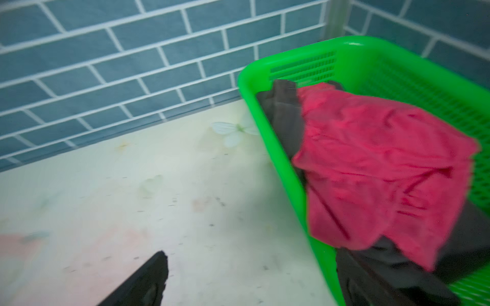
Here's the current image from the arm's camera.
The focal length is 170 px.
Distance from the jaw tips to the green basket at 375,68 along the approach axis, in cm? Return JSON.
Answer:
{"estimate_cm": 28.0}
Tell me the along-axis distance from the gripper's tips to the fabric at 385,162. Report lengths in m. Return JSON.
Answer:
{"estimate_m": 0.101}
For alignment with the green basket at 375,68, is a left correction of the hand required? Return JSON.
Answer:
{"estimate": false}
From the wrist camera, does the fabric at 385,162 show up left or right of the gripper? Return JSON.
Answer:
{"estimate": "right"}
